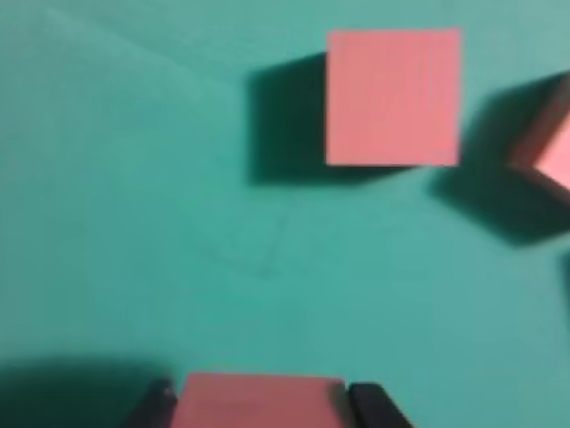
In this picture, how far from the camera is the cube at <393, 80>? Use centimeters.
15.6

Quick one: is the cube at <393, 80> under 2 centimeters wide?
No.

